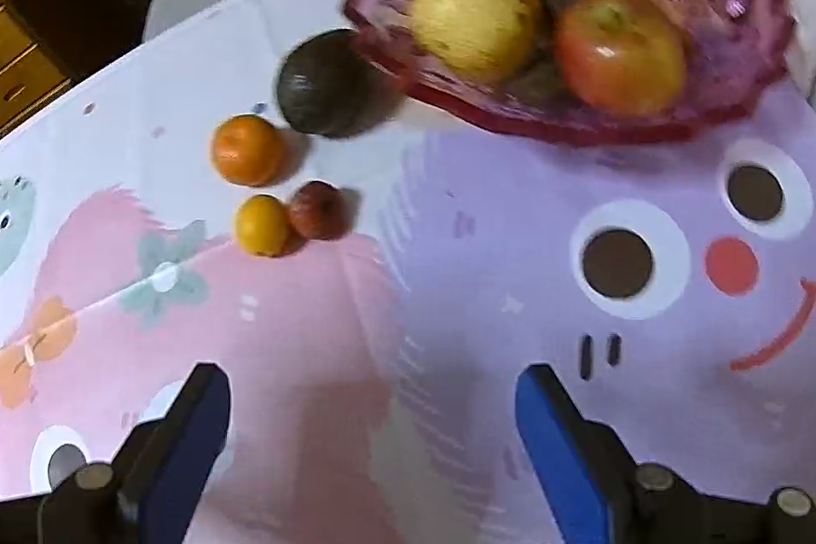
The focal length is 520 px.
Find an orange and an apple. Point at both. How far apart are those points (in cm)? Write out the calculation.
Orange: at (244, 150), depth ~ 30.8 cm
Apple: at (618, 54), depth ~ 20.8 cm
Offset in the image plane ~ 19.2 cm
Depth offset = 30.8 - 20.8 = 10.0 cm
Distance = sqrt(offset in the image plane**2 + depth offset**2) = sqrt(19.2**2 + 10.0**2) = 21.6 cm
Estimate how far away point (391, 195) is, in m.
0.303
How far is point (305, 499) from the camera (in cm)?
23.9
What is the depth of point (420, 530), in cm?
21.9
